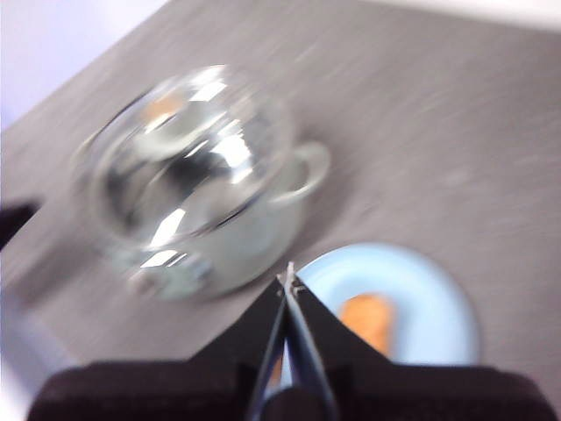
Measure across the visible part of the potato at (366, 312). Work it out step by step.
Physical size ≈ 4.9 cm
Endpoints: (350, 299), (392, 333)
Size in pixels = √((392 − 350)² + (333 − 299)²) = 54 px
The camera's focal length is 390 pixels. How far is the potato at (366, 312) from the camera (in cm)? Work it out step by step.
Distance = focal length × physical size ÷ size in pixels = 390 × 4.9 ÷ 54 = 35.4 cm
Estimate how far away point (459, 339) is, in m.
0.386
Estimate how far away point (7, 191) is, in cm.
64.6
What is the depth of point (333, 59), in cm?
69.6
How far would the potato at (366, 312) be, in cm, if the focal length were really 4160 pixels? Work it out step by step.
Distance = focal length × physical size ÷ size in pixels = 4160 × 4.9 ÷ 54 = 377.5 cm
